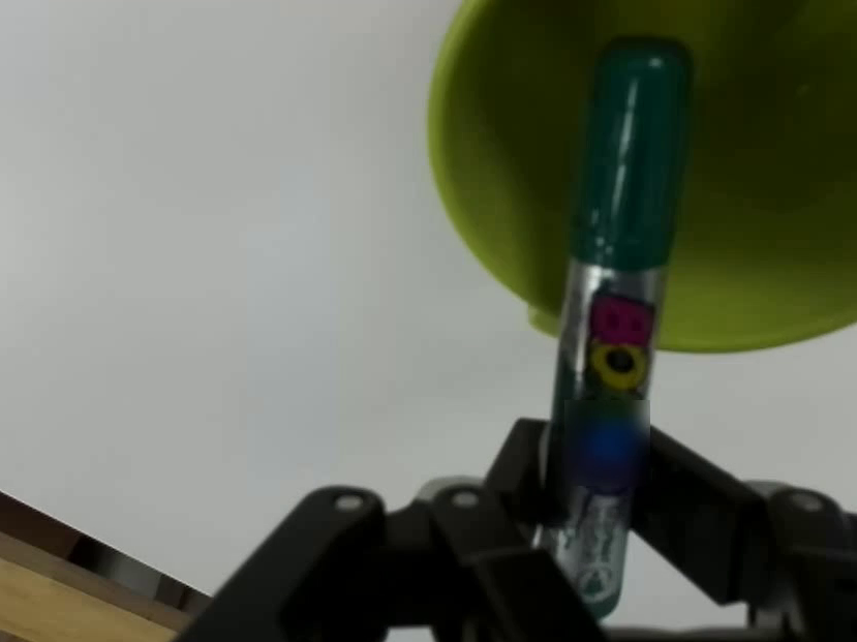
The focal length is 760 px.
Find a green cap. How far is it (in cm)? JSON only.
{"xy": [645, 70], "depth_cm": 11.9}
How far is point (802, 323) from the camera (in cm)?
13.3
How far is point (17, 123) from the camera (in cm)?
27.9
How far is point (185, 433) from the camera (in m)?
0.450
